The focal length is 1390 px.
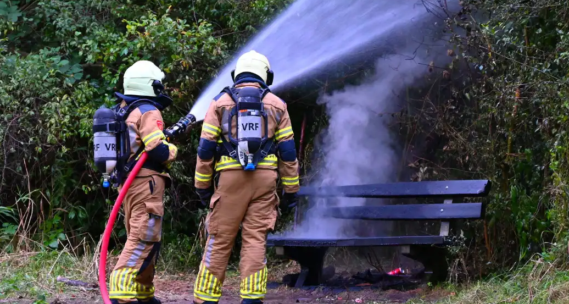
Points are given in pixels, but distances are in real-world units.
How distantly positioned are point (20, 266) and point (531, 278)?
5689mm

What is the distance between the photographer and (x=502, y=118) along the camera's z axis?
12.4m

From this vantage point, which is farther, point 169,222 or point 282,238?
point 169,222

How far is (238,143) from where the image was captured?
1011 cm

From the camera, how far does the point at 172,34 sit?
14.3 m

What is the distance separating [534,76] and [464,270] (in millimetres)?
1861

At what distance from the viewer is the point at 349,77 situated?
15876 mm

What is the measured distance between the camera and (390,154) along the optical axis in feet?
52.6

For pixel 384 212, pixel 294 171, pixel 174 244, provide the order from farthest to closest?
pixel 174 244
pixel 384 212
pixel 294 171

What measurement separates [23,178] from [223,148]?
17.4ft

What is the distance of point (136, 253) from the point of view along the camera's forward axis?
407 inches

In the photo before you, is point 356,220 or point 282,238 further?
point 356,220

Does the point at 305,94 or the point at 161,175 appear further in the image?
the point at 305,94

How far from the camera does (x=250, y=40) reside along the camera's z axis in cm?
1522

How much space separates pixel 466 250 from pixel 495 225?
0.46 metres

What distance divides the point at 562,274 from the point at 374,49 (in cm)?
614

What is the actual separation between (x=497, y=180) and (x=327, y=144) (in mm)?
3666

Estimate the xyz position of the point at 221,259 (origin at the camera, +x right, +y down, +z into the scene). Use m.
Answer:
(-0.47, 0.80, 10.32)

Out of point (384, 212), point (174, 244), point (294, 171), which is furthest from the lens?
point (174, 244)

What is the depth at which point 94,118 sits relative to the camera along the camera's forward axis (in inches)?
416

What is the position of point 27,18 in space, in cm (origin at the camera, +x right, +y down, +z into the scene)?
(-296, -153, 1594)

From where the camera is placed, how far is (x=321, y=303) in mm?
11800

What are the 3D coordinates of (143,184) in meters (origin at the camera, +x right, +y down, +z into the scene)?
(-1.08, 0.25, 10.54)
